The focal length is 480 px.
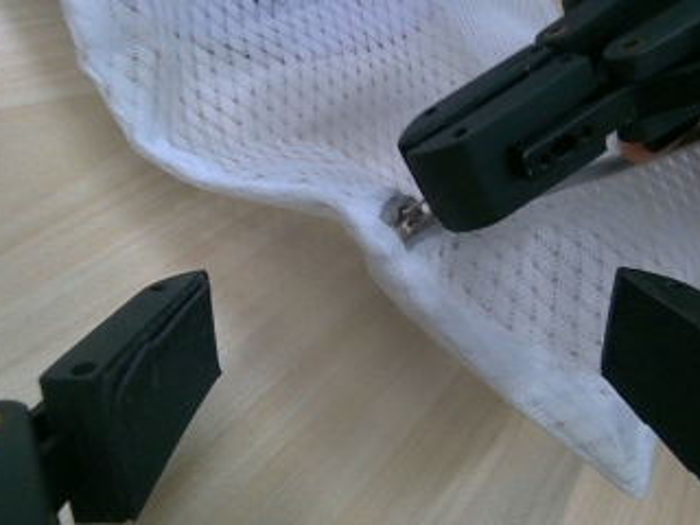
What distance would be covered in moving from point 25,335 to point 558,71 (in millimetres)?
143

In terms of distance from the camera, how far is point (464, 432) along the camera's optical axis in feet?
0.52

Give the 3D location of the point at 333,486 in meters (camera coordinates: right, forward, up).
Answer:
(-0.005, 0.135, -0.064)

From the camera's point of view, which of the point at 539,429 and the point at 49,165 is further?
the point at 539,429

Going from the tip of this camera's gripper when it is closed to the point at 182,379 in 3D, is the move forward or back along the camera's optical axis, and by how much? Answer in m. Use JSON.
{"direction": "back", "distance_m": 0.030}

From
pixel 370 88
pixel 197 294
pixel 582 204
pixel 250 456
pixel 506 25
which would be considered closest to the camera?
pixel 197 294

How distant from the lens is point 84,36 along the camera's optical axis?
0.14 m

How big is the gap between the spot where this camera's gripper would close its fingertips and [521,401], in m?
0.05

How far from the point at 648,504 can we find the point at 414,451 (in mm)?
93

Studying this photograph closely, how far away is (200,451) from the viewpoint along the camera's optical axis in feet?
0.42

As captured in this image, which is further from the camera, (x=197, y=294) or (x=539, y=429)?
(x=539, y=429)

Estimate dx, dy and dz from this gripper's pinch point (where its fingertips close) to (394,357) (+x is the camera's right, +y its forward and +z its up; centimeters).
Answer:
(0.2, 4.6, -2.4)

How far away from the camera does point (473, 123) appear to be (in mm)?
96

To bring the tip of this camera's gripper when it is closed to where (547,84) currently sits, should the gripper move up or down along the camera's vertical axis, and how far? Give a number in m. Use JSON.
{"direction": "up", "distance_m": 0.043}

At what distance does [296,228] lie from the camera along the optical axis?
0.17m

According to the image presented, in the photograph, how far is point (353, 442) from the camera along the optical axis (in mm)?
142

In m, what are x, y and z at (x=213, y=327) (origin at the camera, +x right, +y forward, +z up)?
(-0.027, 0.096, -0.013)

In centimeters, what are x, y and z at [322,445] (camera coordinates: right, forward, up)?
(-0.8, 13.9, -5.3)

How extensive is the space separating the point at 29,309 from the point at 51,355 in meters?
0.01

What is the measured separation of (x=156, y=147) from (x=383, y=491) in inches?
4.91

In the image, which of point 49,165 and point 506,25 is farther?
point 506,25

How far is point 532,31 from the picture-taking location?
0.27 m

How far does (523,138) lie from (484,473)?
0.11m

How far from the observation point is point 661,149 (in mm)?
135

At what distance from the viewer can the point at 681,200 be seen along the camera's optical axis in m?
0.15

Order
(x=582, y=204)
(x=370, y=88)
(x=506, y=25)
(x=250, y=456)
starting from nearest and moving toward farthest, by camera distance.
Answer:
1. (x=250, y=456)
2. (x=582, y=204)
3. (x=370, y=88)
4. (x=506, y=25)

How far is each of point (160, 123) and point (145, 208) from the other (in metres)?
0.03
